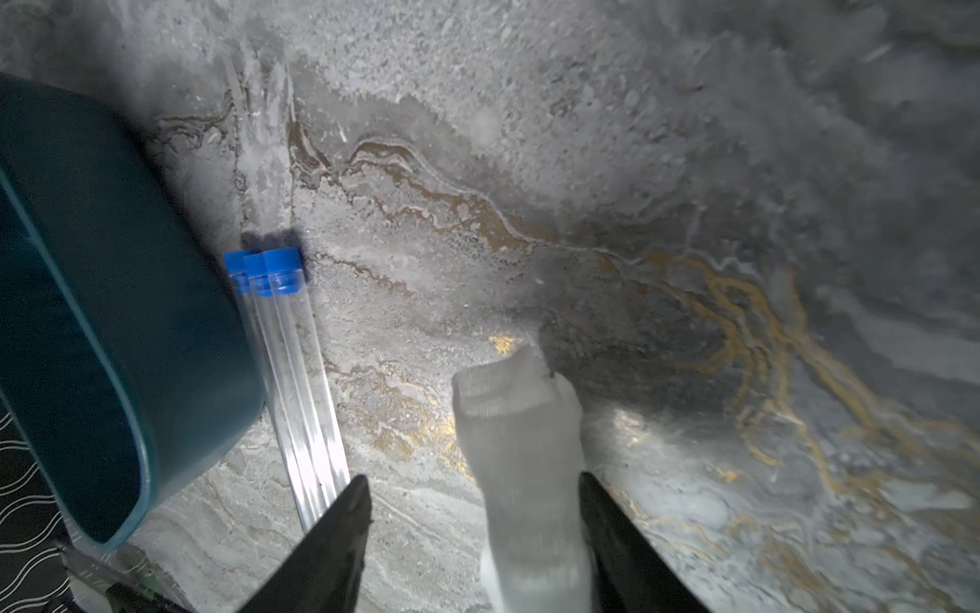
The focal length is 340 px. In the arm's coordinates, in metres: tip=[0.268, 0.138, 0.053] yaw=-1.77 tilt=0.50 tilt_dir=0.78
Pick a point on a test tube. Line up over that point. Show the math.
Test tube: at (284, 266)
Going straight down, the gripper lands at: (525, 415)
Error right in the picture ≈ -0.117 m
Error up in the picture ≈ 0.050 m
Picture right, in the arm's axes = (cos(yaw), sin(yaw)) = (cos(-1.77), sin(-1.77)) = (-0.198, -0.980)
Picture up, in the arm's axes = (-sin(yaw), cos(yaw)) = (0.980, -0.198)
Move = error right * picture right + error up * picture up = -0.117 * (-0.198, -0.980) + 0.050 * (0.980, -0.198) = (0.072, 0.105) m
New position = tip + move = (0.268, 0.138) + (0.072, 0.105) = (0.340, 0.243) m
Length of the move = sqrt(0.072^2 + 0.105^2) = 0.127 m
Lined up to begin with (within 0.02 m)? 0.127 >= 0.02, so no
